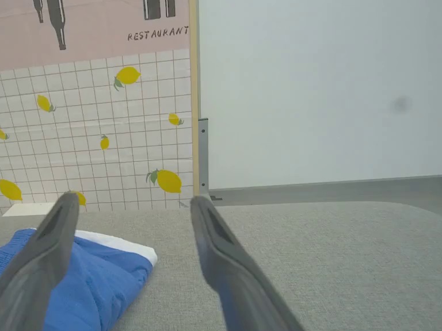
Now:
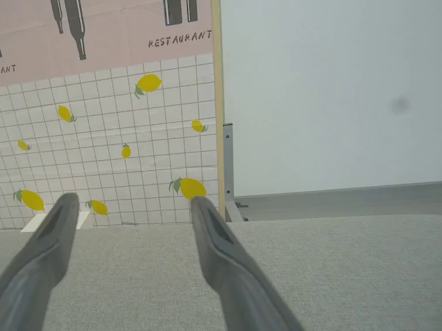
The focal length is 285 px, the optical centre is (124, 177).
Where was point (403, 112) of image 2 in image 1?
[365, 112]
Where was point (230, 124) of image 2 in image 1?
[206, 119]
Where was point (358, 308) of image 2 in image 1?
[303, 277]
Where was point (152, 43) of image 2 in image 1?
[131, 36]
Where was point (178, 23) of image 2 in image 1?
[156, 18]
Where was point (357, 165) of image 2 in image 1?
[322, 161]
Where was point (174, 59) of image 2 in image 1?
[152, 53]
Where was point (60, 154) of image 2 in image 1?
[38, 144]
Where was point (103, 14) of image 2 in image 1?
[83, 5]
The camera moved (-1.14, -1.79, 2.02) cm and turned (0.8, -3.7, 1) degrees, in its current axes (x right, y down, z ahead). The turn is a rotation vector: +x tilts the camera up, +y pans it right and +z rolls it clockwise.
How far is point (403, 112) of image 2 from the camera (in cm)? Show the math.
In image 1: (365, 112)
Lens distortion: too large to triangulate
Depth ≈ 89.0 cm
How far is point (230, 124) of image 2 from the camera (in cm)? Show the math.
In image 1: (206, 119)
Lens distortion: small
Corrected for the turn = (206, 119) rotated by (-0.8, 3.7, -1) degrees = (225, 120)
Parallax in x = 225 - 230 = -5 px, too small to triangulate
Depth ≈ 99.6 cm
